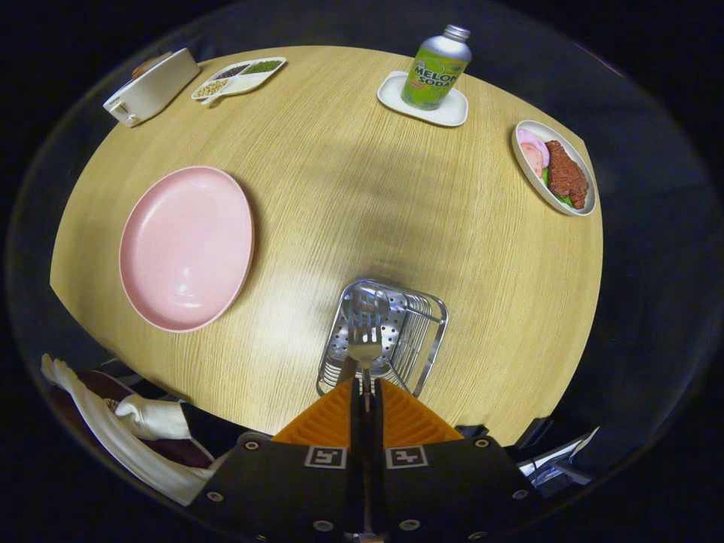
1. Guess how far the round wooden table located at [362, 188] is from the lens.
25.7 cm
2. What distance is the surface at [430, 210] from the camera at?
26.0 cm
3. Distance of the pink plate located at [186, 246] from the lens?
23.4 cm
